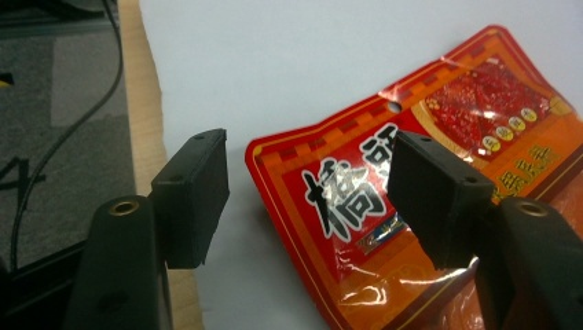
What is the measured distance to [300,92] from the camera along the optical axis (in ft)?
0.514

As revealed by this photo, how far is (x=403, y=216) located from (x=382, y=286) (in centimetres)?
2.9

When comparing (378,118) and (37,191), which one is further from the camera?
(37,191)

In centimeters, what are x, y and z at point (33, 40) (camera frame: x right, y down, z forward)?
(-83.3, -40.4, 95.8)

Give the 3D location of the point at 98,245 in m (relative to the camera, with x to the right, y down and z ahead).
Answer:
(-0.039, 0.016, 0.060)

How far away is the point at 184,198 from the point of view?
0.074 meters

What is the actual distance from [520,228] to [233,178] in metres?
0.102

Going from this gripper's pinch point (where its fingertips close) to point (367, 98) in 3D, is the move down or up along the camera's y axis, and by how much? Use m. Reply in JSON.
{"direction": "up", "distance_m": 0.031}

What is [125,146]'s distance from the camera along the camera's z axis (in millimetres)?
842

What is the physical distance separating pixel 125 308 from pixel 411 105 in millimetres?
153

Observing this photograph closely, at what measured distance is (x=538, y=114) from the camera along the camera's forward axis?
159 millimetres

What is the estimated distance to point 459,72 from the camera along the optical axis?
17.1 centimetres

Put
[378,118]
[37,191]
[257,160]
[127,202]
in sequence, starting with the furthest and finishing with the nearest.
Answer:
[37,191]
[378,118]
[257,160]
[127,202]

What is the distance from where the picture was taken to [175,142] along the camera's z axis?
5.36 inches

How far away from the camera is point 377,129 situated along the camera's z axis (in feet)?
0.479

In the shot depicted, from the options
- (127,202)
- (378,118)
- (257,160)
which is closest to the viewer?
(127,202)

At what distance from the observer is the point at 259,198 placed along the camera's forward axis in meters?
0.129

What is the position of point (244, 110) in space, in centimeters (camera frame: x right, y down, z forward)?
(-2.3, -2.7, 14.7)

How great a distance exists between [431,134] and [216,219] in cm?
11.3

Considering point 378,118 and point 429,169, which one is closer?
point 429,169

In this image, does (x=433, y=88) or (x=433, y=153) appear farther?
(x=433, y=88)

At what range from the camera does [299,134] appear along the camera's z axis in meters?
0.133

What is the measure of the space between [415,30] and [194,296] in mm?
197

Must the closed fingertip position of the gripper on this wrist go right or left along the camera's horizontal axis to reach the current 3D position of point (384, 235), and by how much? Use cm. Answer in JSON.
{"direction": "right", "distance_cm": 3.2}

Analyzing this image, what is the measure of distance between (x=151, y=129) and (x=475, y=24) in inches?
8.59

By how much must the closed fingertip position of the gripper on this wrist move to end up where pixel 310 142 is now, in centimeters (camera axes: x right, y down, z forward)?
(0.4, -0.6, 2.7)

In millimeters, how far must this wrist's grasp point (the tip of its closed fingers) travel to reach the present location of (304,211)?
24
